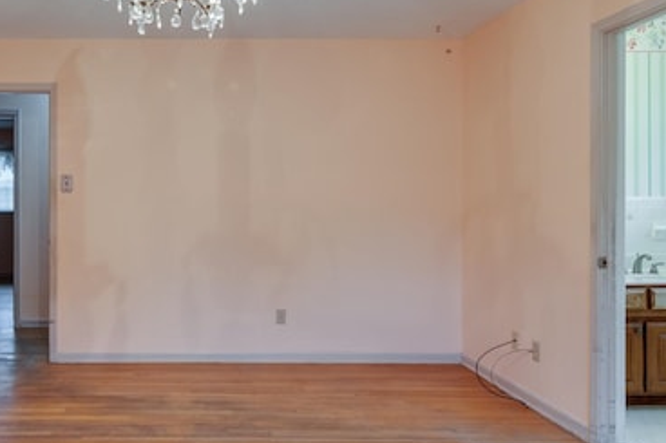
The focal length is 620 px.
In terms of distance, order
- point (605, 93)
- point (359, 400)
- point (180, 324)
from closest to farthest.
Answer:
point (605, 93), point (359, 400), point (180, 324)

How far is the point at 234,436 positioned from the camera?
3.18 metres

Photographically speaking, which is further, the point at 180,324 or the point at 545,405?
the point at 180,324

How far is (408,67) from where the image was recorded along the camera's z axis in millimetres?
4833

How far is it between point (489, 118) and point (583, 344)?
5.66ft

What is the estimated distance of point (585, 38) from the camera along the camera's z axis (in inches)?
133

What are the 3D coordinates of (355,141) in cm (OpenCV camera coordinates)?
(16, -61, 479)

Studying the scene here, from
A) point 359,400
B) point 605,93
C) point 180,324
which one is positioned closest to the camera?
point 605,93

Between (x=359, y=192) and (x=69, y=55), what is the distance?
2.43 m

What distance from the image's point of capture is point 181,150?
4.59 meters

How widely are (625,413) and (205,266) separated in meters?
2.84

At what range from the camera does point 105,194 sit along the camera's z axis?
4.50 meters

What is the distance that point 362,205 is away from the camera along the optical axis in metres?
4.81

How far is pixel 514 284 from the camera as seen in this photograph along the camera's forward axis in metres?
4.12

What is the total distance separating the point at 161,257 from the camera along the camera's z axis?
4578 millimetres

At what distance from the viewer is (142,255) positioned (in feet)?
14.9

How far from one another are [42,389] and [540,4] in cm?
388

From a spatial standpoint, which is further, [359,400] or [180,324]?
[180,324]

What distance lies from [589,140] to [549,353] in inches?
48.4

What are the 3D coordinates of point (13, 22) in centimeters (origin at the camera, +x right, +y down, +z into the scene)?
(-216, -135, 395)

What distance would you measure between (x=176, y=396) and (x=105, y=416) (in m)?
0.51

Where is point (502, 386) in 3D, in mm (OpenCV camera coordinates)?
(1089, 1081, 4255)
